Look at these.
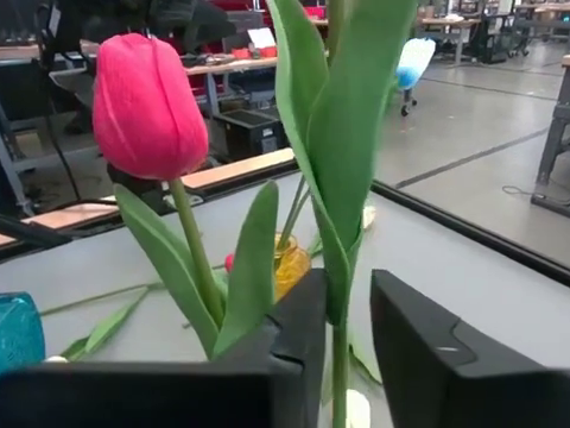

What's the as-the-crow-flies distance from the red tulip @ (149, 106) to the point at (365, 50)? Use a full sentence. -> The direct distance between the red tulip @ (149, 106) and the point at (365, 50) works out to 0.2 feet.
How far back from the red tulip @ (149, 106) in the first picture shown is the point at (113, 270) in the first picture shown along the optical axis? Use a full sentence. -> The camera's distance to the point at (113, 270) in the first picture shown is greater than its distance to the red tulip @ (149, 106) in the first picture shown by 1.4 feet.
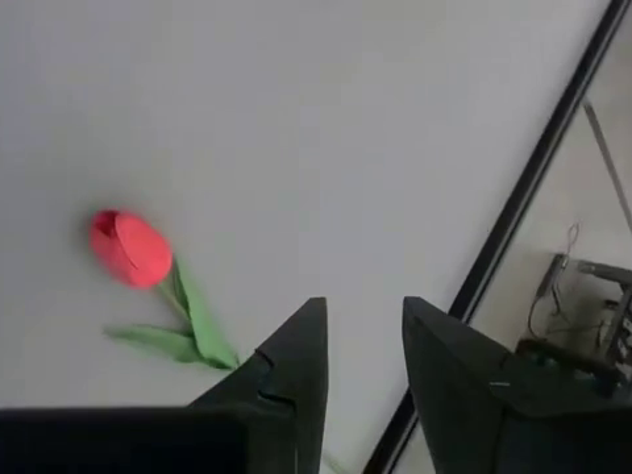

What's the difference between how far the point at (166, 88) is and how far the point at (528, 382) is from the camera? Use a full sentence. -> From the viewpoint, the point at (166, 88) is farther than the point at (528, 382) by approximately 0.6 feet.
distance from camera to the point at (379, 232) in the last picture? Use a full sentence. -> The distance from the camera to the point at (379, 232) in the last picture is 1.1 feet.
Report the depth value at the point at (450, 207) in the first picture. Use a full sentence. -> The estimated depth of the point at (450, 207) in the first picture from the camera is 7.6 feet.
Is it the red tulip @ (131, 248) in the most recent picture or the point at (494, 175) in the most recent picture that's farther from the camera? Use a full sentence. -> Comparing how far the red tulip @ (131, 248) in the most recent picture and the point at (494, 175) in the most recent picture are from the camera, the farther is the point at (494, 175) in the most recent picture.
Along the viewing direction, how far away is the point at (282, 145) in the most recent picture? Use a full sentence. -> Along the camera's viewing axis, the point at (282, 145) in the most recent picture is 0.9 feet out.
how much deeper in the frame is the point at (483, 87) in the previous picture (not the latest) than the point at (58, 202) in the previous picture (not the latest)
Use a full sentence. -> From the camera, the point at (483, 87) in the previous picture (not the latest) is more distant than the point at (58, 202) in the previous picture (not the latest) by 7.7 feet.
